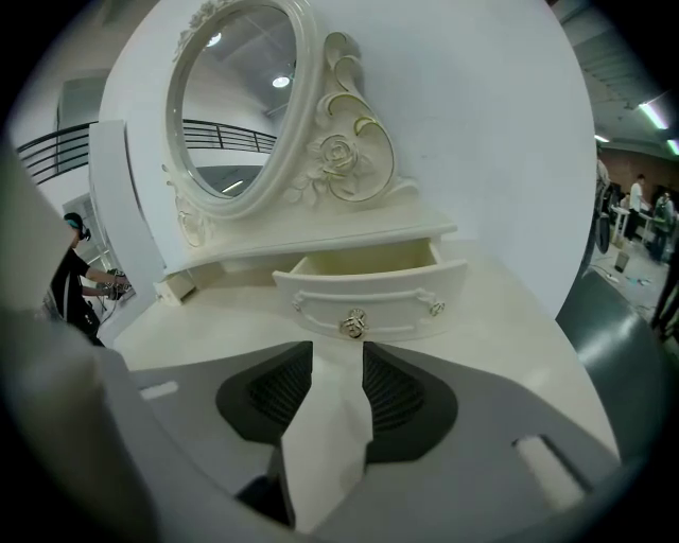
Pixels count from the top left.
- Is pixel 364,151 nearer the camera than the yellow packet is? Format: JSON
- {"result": null}
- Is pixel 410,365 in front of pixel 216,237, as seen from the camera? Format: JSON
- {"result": true}
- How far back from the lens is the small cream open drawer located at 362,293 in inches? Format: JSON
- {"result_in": 4.9}
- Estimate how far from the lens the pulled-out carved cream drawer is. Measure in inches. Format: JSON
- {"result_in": 4.6}
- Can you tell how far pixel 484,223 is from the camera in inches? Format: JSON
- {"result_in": 9.3}
